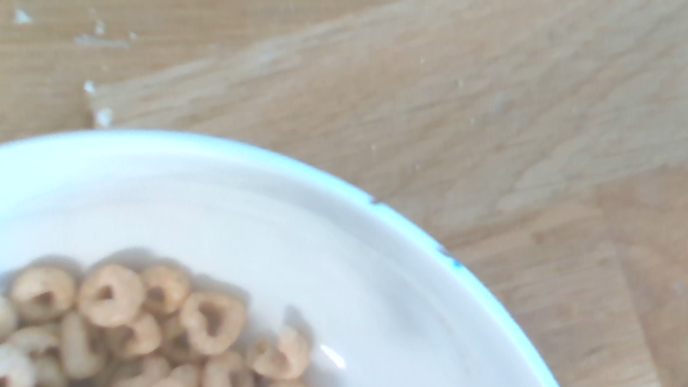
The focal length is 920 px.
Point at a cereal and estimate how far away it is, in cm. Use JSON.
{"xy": [45, 291], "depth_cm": 17.5}
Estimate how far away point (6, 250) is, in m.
0.171
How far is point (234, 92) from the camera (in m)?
0.199
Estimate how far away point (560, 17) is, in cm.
19.9
